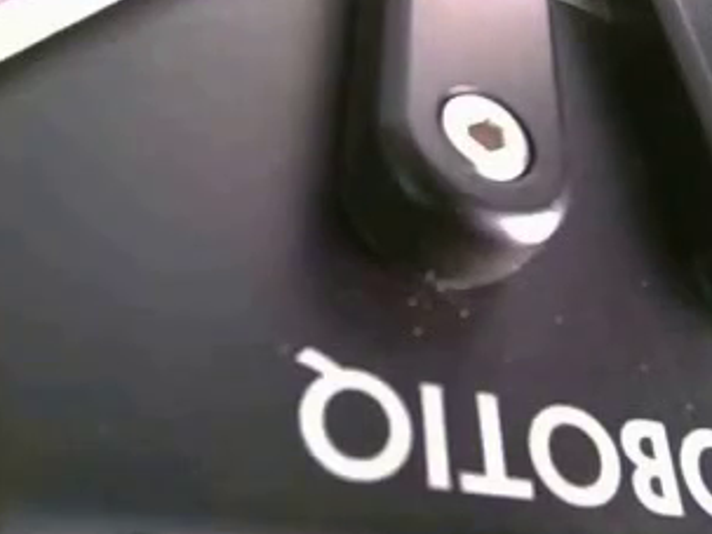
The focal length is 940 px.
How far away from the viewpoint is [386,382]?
66 millimetres

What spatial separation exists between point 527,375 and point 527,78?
27mm

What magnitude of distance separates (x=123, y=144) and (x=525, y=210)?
0.030m

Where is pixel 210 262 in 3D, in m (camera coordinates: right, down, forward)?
(-0.010, 0.000, 0.067)

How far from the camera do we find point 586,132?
3.56 inches

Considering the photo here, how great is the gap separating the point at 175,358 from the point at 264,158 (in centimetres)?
1.9

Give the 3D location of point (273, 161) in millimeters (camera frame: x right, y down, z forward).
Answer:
(-6, -8, 74)

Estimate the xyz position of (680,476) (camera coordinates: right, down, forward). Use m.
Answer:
(0.025, 0.016, 0.071)

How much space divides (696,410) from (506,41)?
0.118ft

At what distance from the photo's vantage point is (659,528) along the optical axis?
0.067m

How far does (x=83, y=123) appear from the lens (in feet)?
0.229

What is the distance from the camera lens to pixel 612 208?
0.279ft

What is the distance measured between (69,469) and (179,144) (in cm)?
2.7

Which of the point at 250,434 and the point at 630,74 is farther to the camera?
the point at 630,74

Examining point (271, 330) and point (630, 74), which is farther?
point (630, 74)

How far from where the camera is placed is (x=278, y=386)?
63 millimetres

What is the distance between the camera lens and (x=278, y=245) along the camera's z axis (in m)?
0.070

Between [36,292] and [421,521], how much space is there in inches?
1.13

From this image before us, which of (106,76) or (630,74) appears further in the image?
(630,74)

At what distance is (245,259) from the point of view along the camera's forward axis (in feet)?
0.223

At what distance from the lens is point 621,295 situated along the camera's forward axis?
0.079 metres
